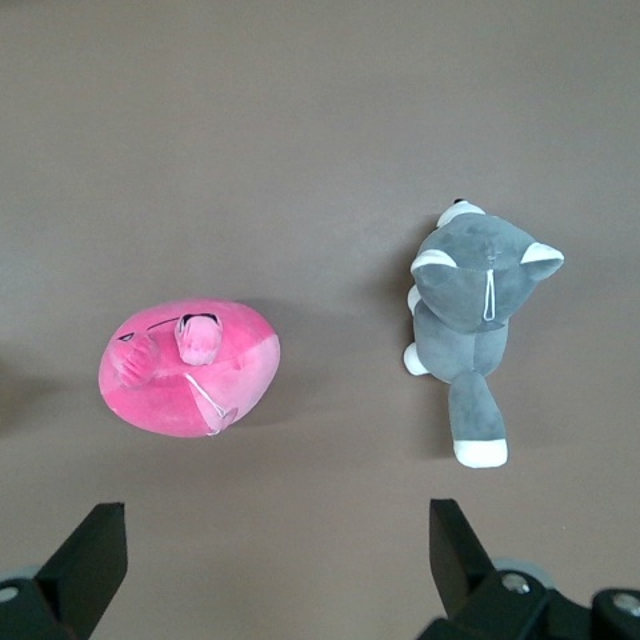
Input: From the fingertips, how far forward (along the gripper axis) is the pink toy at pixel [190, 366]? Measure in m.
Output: 0.312 meters.
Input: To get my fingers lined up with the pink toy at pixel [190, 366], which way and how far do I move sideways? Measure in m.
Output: 0.099 meters to the left.
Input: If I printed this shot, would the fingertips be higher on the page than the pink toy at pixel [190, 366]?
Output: No.
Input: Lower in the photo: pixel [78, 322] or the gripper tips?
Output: The gripper tips.
